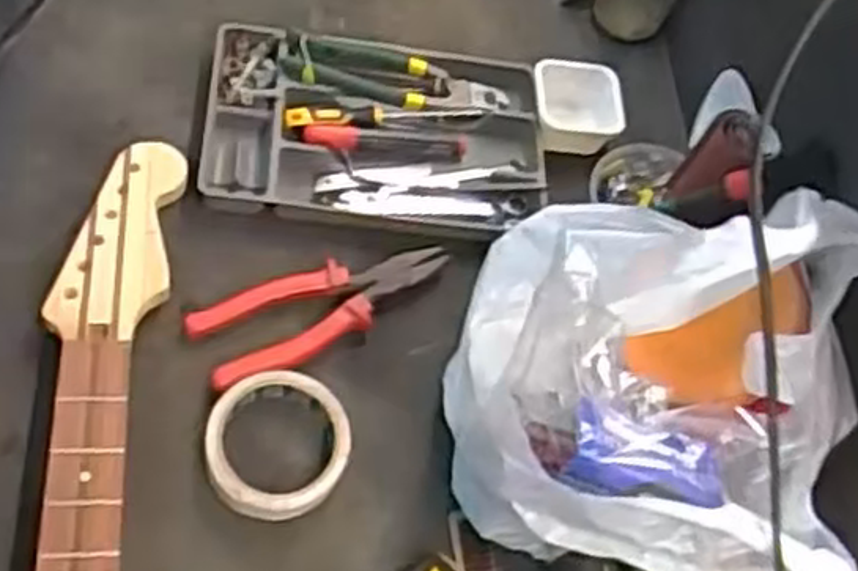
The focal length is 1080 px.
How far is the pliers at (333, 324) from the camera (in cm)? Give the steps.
Opposite edges: (214, 369), (437, 274)
Physical span across the view ≈ 17.7 cm
Span in the image = sqrt((437 - 214)^2 + (369 - 274)^2) = 242 px
Depth = focal length * physical span / span in the image = 1080 * 17.7 / 242 = 79.0 cm
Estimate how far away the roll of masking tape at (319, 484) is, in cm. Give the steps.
Opposite edges: (277, 370), (277, 522)
Physical span across the view ≈ 10.1 cm
Span in the image = 522 - 370 = 152 px
Depth = focal length * physical span / span in the image = 1080 * 10.1 / 152 = 71.8 cm
